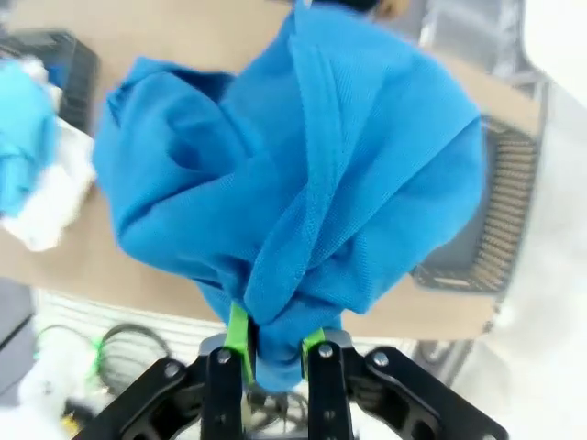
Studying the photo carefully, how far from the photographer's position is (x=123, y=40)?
1.501 ft

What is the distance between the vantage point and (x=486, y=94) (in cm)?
56.5

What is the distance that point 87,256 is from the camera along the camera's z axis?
54.0 cm

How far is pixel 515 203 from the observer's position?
21.29 inches

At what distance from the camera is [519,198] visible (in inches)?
20.79

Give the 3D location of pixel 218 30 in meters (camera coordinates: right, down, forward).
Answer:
(-0.126, -0.334, 0.480)

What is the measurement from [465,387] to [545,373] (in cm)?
58.7

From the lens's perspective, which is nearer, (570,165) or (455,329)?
(455,329)

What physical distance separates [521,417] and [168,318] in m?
1.75

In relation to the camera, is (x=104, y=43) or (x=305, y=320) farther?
(x=104, y=43)

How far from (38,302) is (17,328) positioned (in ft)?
4.04

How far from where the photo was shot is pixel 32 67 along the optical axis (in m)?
0.36

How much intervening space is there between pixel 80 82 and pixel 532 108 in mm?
900

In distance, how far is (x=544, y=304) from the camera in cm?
138.3

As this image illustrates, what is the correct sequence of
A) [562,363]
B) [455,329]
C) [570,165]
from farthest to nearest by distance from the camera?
[570,165] > [562,363] > [455,329]

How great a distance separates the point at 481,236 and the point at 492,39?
4.586 ft

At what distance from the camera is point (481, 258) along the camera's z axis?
621 millimetres

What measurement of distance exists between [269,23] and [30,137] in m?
0.41

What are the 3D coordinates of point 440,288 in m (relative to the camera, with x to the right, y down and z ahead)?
(0.243, 0.098, 0.509)

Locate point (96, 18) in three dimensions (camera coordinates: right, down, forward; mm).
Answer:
(-356, -380, 436)

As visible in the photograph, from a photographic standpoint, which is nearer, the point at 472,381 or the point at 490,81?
the point at 490,81

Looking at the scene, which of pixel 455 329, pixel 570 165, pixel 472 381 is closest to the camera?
pixel 455 329

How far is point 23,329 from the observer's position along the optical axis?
1.41 meters
